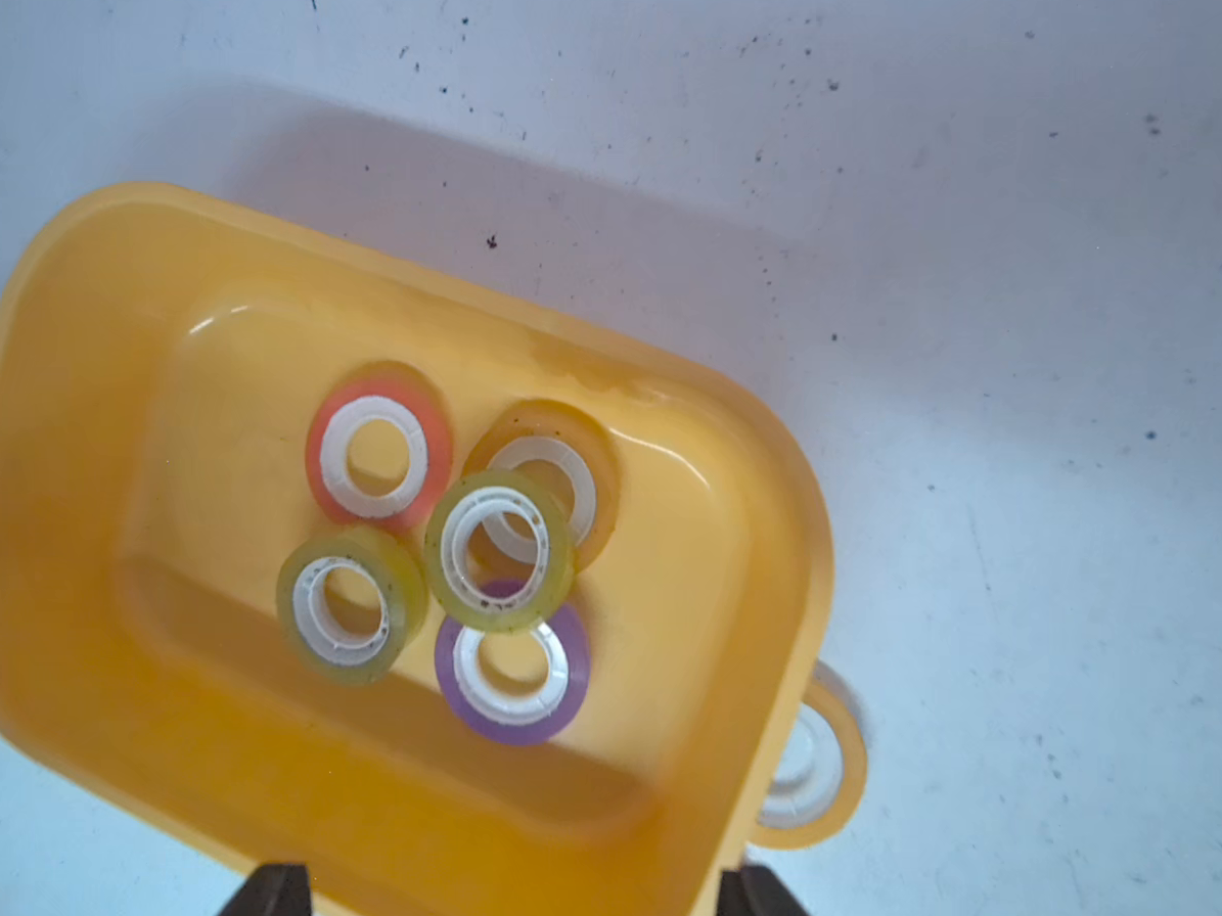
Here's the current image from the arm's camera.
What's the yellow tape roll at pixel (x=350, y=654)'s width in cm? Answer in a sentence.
I'd estimate 4.7cm.

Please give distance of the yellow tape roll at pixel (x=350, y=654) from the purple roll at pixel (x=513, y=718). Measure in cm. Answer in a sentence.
My estimate is 5.9cm.

